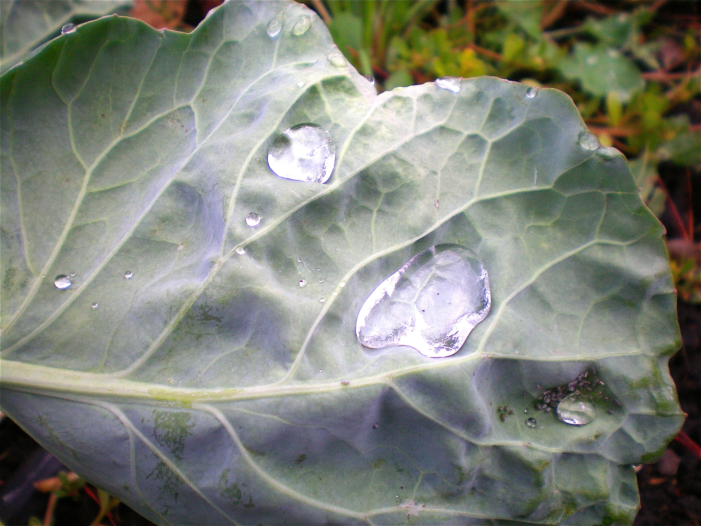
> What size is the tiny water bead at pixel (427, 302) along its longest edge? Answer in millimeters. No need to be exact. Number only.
24
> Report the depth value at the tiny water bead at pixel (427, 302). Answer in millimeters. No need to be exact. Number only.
94
